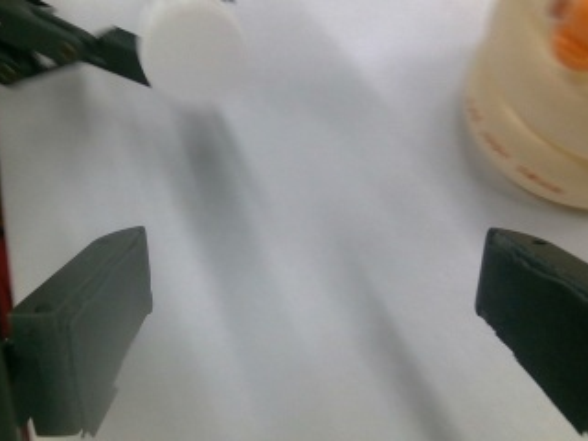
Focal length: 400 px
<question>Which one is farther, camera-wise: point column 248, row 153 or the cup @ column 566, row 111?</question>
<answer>Point column 248, row 153</answer>
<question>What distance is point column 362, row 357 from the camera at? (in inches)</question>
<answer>6.4 inches</answer>
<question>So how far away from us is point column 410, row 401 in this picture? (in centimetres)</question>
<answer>15.6 centimetres</answer>
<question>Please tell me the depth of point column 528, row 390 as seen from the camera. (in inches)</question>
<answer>6.0 inches</answer>
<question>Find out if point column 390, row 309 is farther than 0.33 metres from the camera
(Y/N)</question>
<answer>N</answer>
